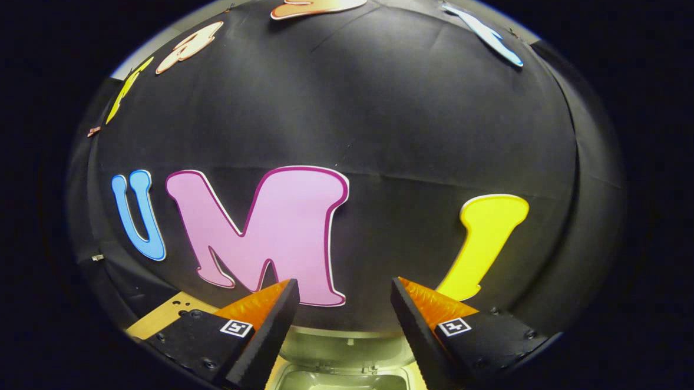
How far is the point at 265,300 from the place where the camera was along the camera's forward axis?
0.10 m

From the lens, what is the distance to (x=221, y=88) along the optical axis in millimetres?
204

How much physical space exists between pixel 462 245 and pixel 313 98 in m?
0.33

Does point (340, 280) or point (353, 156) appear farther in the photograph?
point (340, 280)

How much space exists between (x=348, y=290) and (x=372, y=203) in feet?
0.61

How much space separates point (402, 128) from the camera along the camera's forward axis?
22.0 cm

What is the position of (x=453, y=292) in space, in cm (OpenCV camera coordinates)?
(22.2, 22.4, 29.4)

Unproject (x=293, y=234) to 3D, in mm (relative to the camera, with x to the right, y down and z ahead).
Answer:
(-77, 65, 262)

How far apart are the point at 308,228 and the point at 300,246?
3.7 centimetres

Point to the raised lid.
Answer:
(344, 348)

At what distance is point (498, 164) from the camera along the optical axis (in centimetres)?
22.1

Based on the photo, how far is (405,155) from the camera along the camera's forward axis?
229mm

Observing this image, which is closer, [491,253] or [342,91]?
[342,91]

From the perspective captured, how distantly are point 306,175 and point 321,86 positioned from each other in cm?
13.8

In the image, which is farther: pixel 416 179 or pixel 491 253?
pixel 491 253

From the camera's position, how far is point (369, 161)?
9.18 inches

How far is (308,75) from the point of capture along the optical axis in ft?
0.67

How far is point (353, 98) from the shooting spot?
0.21 metres
